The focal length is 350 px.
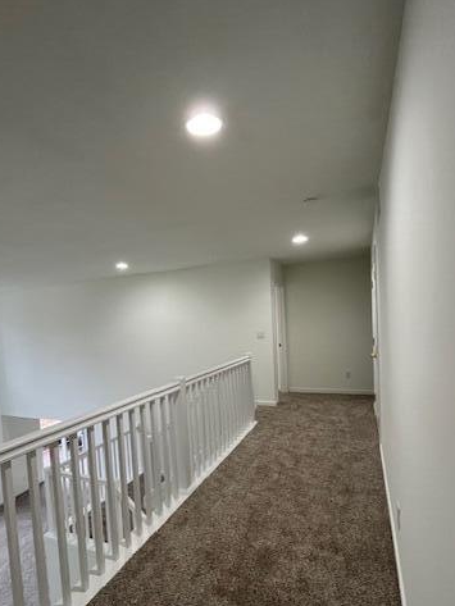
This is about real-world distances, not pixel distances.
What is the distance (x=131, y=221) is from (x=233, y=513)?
2634 millimetres

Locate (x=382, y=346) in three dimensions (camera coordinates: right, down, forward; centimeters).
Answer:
(123, 37, 286)

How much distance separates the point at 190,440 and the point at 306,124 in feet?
7.50

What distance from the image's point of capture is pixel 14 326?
7513mm

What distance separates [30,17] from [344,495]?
9.91 feet

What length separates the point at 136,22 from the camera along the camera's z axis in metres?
1.25

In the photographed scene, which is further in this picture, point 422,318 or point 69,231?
point 69,231

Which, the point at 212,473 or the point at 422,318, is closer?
the point at 422,318

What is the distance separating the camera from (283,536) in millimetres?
1997

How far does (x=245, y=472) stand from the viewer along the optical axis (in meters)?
2.92

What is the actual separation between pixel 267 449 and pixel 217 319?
9.42ft

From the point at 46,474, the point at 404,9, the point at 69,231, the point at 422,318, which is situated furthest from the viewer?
the point at 69,231

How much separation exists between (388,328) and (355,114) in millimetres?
1197

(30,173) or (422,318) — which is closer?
(422,318)

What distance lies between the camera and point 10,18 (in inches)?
46.8

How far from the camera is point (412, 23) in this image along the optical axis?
1.18 metres

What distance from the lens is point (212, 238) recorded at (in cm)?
424

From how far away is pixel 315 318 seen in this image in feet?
20.2

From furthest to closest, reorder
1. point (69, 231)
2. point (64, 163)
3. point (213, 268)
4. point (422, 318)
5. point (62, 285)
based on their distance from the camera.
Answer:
1. point (62, 285)
2. point (213, 268)
3. point (69, 231)
4. point (64, 163)
5. point (422, 318)

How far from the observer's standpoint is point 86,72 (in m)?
1.44

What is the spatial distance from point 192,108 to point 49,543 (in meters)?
4.28

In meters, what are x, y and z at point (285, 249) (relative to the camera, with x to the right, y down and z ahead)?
(0.79, -0.72, 5.12)

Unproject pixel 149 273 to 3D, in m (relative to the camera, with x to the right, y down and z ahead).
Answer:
(-1.46, -0.50, 6.52)
